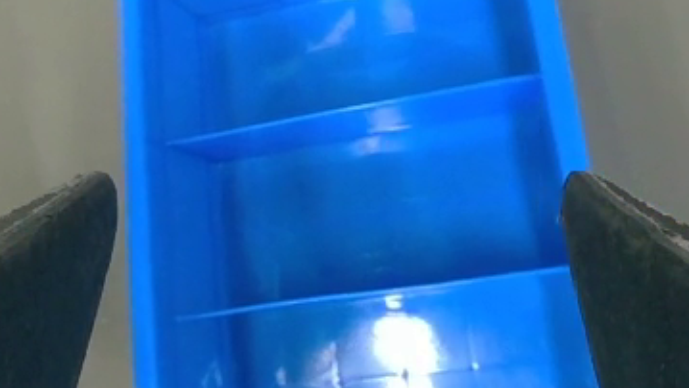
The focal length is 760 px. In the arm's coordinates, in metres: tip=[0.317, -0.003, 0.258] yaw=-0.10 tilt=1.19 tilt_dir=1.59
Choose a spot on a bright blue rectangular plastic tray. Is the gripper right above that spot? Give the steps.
Bright blue rectangular plastic tray: at (352, 121)
Spot straight below the gripper: (469, 266)
Offset right in the image ≈ -0.051 m
Offset up in the image ≈ 0.066 m
Image right, in the arm's axes = (cos(yaw), sin(yaw)) = (cos(-0.10), sin(-0.10)) = (0.995, -0.100)
Image up, in the arm's axes = (-sin(yaw), cos(yaw)) = (0.100, 0.995)
Move = offset right · image right + offset up · image up = -0.051 · (0.995, -0.100) + 0.066 · (0.100, 0.995) = (-0.044, 0.071) m
New position = tip + move = (0.317, -0.003) + (-0.044, 0.071) = (0.273, 0.068) m
Length of the move = √((-0.044)² + 0.071²) = 0.084 m
Lined up (within 0.02 m)? 0.084 ≥ 0.02, so no
